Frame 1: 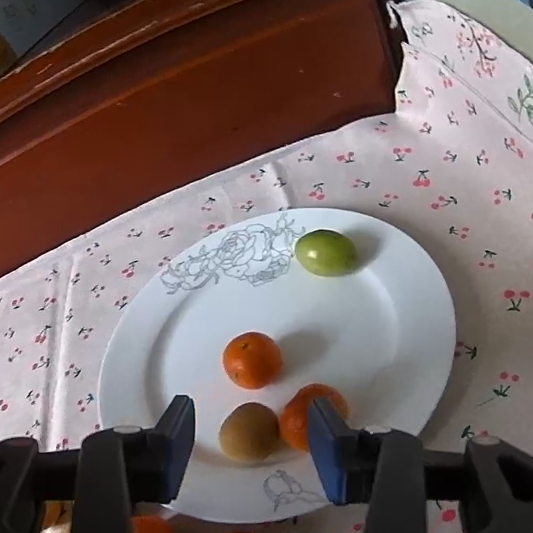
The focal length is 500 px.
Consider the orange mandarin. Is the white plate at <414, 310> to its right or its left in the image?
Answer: right
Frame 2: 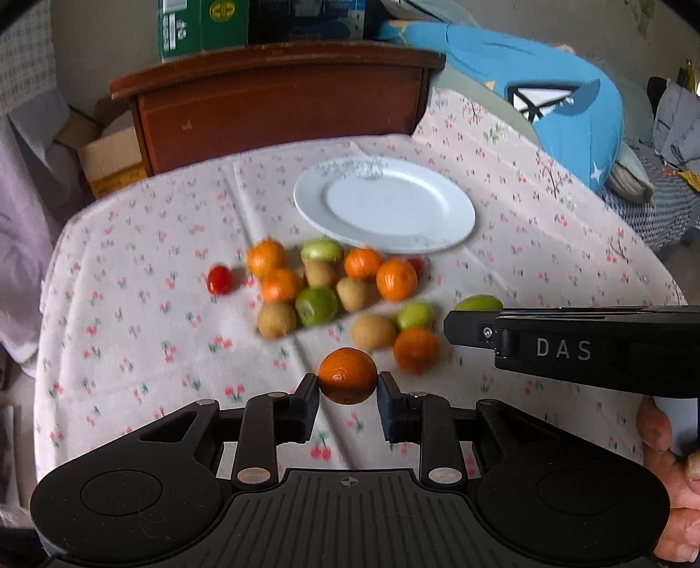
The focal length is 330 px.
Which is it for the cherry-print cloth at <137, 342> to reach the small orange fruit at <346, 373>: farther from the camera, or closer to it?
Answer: closer
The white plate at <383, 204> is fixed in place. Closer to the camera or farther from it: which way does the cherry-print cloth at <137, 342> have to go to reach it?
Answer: farther
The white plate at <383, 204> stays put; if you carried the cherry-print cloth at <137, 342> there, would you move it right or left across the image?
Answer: right
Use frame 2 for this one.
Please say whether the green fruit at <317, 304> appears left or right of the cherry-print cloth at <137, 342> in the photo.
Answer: right
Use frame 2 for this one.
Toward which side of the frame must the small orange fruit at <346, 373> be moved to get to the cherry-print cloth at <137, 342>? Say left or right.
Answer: left
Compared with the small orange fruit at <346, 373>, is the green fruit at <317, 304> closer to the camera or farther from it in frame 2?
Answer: farther
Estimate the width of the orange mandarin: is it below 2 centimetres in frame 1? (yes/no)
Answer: no
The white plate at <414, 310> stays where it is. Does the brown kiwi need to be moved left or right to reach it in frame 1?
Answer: right
